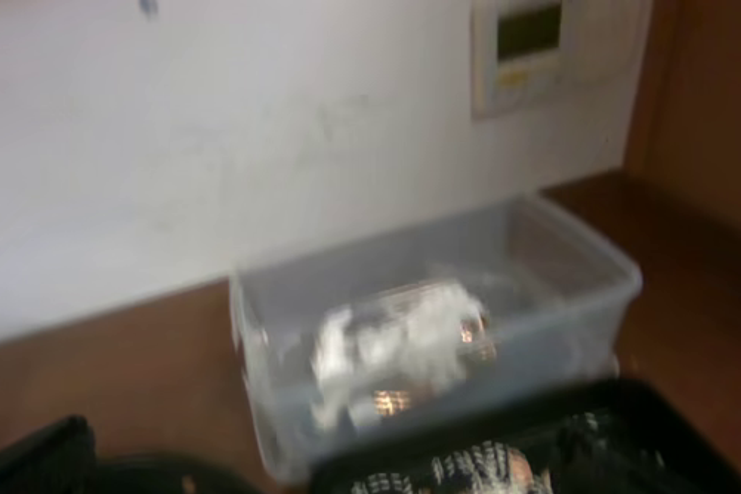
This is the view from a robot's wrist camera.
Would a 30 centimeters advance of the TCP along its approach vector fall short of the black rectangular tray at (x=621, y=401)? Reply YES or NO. NO
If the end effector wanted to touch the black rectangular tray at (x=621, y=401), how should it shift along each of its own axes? 23.9 centimeters right; 18.5 centimeters down; 22.9 centimeters forward
